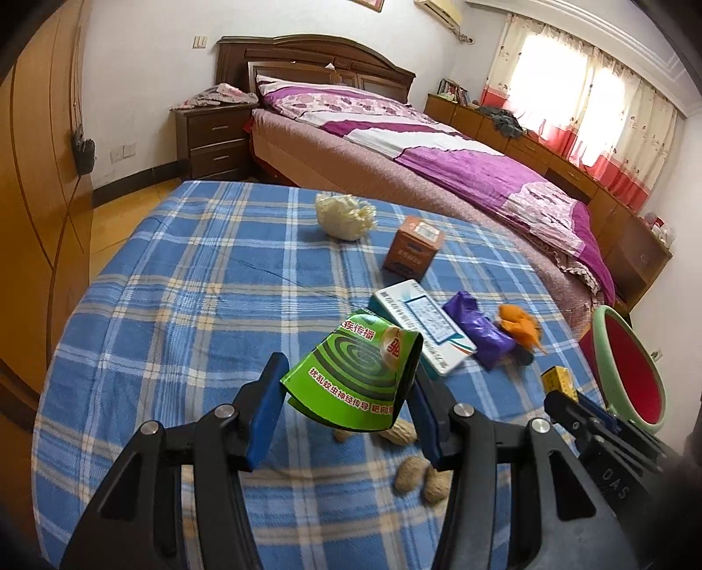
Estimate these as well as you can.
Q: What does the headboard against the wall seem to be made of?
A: It seems to be made of dark brown wood.
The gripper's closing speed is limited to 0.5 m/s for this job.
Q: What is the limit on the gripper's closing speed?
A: The gripper's closing speed is limited to 0.5 m/s.
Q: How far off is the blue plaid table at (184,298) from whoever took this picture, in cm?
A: 19.7
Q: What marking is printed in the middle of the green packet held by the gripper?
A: A dark spiral
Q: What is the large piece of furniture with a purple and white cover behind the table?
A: A bed
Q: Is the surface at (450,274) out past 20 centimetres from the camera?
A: yes
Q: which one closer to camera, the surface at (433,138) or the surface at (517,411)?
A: surface at (517,411)
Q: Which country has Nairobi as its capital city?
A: Nairobi is the capital of Kenya.
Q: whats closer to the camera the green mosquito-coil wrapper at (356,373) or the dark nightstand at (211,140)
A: green mosquito-coil wrapper
